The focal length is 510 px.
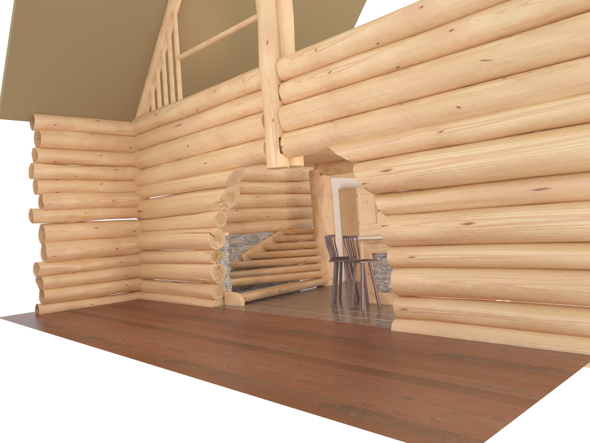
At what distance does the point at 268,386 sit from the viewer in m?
5.08

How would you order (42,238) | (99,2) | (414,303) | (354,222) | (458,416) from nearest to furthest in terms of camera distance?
1. (458,416)
2. (414,303)
3. (99,2)
4. (42,238)
5. (354,222)

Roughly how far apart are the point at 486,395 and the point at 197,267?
7.40m

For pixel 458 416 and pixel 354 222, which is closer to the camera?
pixel 458 416

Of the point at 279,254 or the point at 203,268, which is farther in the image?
the point at 279,254

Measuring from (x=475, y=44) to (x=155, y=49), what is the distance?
797cm

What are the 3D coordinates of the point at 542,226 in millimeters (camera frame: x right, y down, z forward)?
(2784, 55, 5748)

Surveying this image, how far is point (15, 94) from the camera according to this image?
35.1 ft

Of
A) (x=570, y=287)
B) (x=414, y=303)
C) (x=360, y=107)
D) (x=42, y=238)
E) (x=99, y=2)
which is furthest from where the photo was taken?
(x=42, y=238)

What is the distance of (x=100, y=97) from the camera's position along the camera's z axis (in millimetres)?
11872

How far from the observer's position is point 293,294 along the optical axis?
11563 millimetres

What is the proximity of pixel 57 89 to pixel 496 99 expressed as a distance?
924 centimetres

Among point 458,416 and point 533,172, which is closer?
point 458,416

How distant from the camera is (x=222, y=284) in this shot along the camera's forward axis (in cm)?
1067

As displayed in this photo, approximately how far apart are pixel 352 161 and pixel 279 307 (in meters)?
3.52

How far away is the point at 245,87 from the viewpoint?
31.3 feet

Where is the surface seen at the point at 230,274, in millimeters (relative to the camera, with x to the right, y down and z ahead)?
(-1488, 1223, 11726)

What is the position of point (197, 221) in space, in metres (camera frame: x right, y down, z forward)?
(-2.09, 0.01, 10.94)

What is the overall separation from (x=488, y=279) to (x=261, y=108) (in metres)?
5.12

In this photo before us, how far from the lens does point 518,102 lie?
19.6 ft

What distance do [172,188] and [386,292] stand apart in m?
5.31

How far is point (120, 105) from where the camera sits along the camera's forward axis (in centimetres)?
1230

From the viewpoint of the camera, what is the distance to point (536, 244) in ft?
19.4
